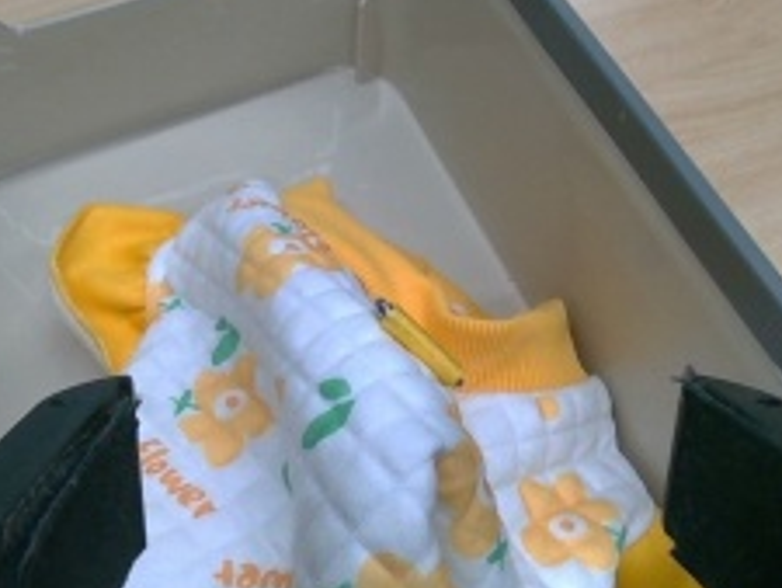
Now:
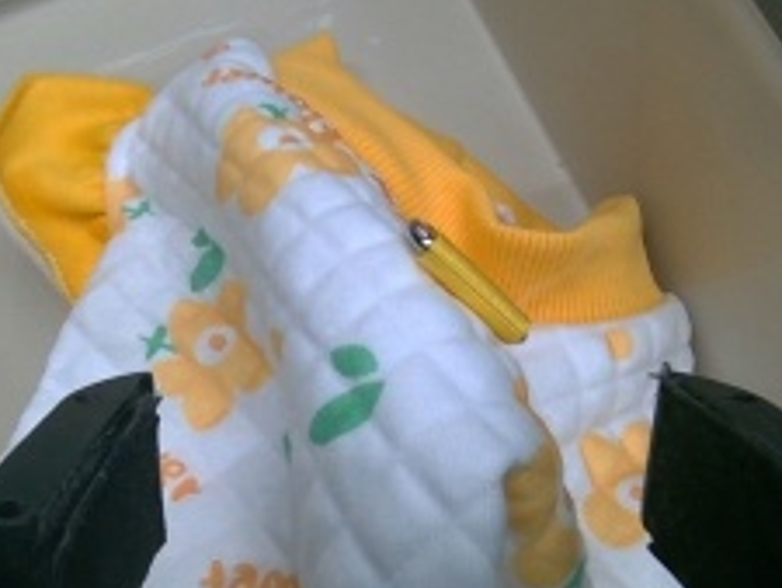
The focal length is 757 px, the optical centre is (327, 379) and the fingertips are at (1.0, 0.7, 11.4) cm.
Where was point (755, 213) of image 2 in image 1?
[645, 308]
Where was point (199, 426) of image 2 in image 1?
[216, 464]
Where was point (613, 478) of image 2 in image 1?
[547, 514]
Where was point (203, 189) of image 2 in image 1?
[225, 285]
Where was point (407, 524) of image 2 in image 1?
[368, 489]
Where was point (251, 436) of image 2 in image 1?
[257, 469]
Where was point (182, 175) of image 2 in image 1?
[208, 276]
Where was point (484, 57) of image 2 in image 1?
[449, 198]
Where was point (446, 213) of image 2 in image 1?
[413, 306]
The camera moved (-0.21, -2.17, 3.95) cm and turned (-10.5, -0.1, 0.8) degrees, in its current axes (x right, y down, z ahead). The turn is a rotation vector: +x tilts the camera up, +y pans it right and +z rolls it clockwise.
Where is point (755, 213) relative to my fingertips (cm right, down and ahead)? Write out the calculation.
Same point in image 1: (645, 308)
Lens distortion: small
Corrected for the turn = (645, 308) rotated by (10.5, 0.1, -0.8) degrees = (656, 159)
Parallax in x = 656 - 755 = -99 px
Pixels from centre = 656 - 327 = 329 px
Depth = (focal length * move right - pixels from centre * move ahead) / parallax = (757 * (-0.21) - 329 * 3.95) / (-99) = (-158.97 - 1299.55) / (-99) = -1458.52 / (-99) = 14.7 cm
Right of the camera = (x - centre x) * depth / focal length = (755 - 327) * 14.7 / 757 = 8.3 cm
Down from the camera = (y - centre y) * depth / focal length = (213 - 379) * 14.7 / 757 = -3.2 cm
From the fingertips = (right, down, depth) - fingertips = (8.3, -3.2, 14.7) - (1.0, 0.7, 11.4) = (7.3, -3.9, 3.3) cm
Between the fingers? no
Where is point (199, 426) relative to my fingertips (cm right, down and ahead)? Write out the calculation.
Same point in image 1: (216, 464)
Lens distortion: small
Corrected for the turn = (216, 464) rotated by (10.5, 0.1, -0.8) degrees = (218, 326)
Parallax in y = 326 - 426 = -100 px
Pixels from centre = 326 - 379 = -53 px
Depth = (focal length * move down - pixels from centre * move ahead) / parallax = (757 * (-2.17) - (-53) * 3.95) / (-100) = (-1642.69 - (-209.35)) / (-100) = -1433.34 / (-100) = 14.3 cm
Right of the camera = (x - centre x) * depth / focal length = (199 - 327) * 14.3 / 757 = -2.4 cm
Down from the camera = (y - centre y) * depth / focal length = (426 - 379) * 14.3 / 757 = 0.9 cm
From the fingertips = (right, down, depth) - fingertips = (-2.4, 0.9, 14.3) - (1.0, 0.7, 11.4) = (-3.4, 0.2, 2.9) cm
Between the fingers? no
